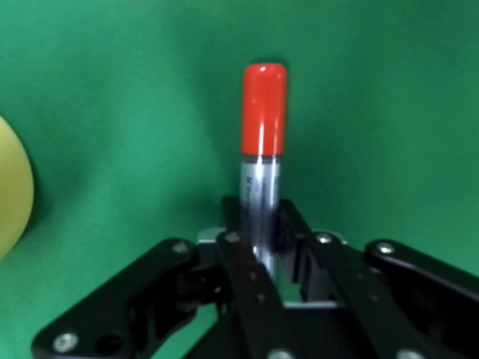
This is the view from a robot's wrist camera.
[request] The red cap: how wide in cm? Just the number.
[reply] 1.8
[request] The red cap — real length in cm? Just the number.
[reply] 3.7
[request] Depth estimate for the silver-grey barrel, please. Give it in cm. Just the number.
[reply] 15.5
